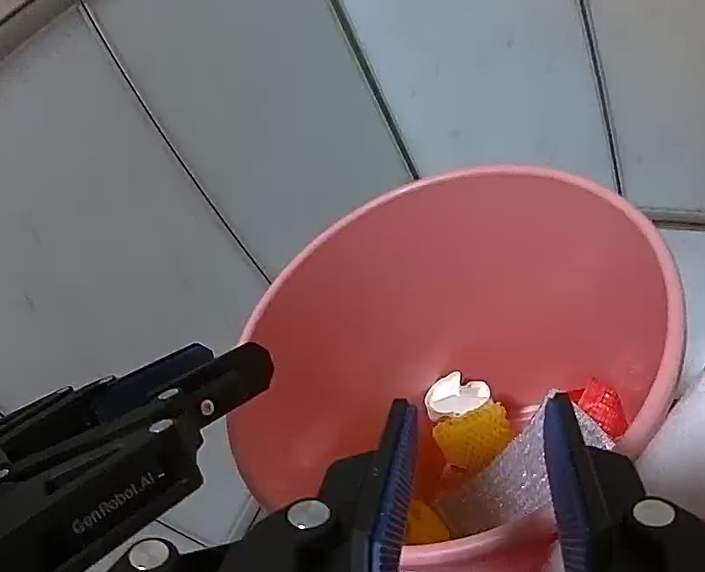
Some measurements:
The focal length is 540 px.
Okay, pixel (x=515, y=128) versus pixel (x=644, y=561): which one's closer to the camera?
pixel (x=644, y=561)
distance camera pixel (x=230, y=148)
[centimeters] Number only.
67.8
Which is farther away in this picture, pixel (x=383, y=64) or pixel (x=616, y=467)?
pixel (x=383, y=64)
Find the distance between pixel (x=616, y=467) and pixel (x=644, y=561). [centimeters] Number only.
2.5
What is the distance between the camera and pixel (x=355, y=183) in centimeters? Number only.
87.1
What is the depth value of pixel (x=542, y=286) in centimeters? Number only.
32.3
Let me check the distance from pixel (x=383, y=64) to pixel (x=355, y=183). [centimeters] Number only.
20.0
